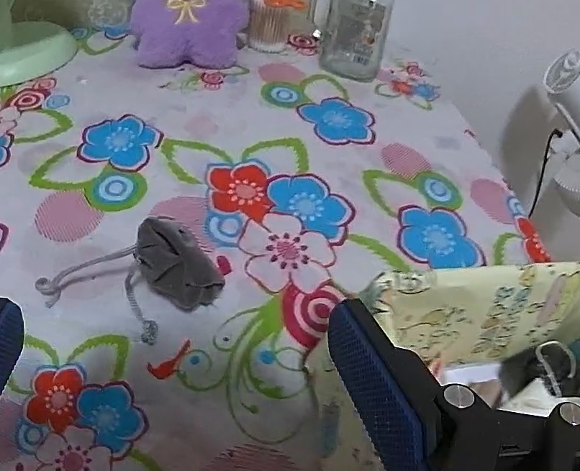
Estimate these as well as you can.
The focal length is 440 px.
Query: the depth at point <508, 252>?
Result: Estimated at 36.2cm.
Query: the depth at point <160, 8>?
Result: Estimated at 43.7cm.
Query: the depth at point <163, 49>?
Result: Estimated at 45.8cm.
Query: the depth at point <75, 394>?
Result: Estimated at 21.5cm.
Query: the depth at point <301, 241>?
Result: Estimated at 32.7cm.
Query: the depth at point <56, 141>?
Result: Estimated at 35.7cm.
